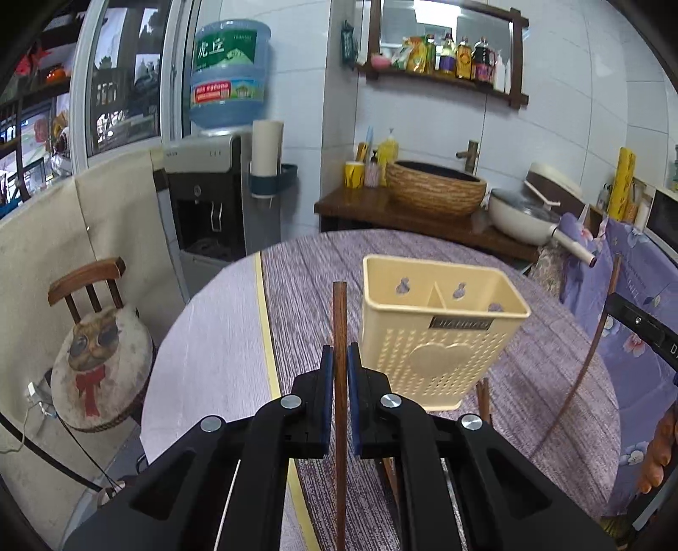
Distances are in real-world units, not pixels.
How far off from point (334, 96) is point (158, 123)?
0.651 metres

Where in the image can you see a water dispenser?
[212,204]

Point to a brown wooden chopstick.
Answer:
(339, 314)

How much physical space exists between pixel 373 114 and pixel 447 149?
1.234ft

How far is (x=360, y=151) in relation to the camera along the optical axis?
106.8 centimetres

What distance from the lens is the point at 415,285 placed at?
0.239m

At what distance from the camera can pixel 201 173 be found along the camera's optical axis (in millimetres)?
648

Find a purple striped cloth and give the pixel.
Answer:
(424, 254)

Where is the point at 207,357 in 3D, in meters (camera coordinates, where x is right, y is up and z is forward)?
(-0.173, -0.095, 0.299)

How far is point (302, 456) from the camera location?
0.063 meters

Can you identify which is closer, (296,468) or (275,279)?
(296,468)

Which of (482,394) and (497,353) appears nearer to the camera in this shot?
(497,353)

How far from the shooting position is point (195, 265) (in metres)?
0.857

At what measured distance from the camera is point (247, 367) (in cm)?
29.6

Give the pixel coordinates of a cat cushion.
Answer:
(98, 352)

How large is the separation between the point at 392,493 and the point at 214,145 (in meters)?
0.813

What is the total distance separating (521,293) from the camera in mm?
469

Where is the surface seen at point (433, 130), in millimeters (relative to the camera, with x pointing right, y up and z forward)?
(420, 691, 960)

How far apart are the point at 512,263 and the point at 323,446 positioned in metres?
0.923

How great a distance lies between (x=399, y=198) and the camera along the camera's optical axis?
0.841 m

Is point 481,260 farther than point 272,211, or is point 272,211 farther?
point 272,211

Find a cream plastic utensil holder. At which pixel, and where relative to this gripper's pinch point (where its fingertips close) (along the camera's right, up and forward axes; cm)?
(437, 339), offset (7.5, -0.8, 5.7)
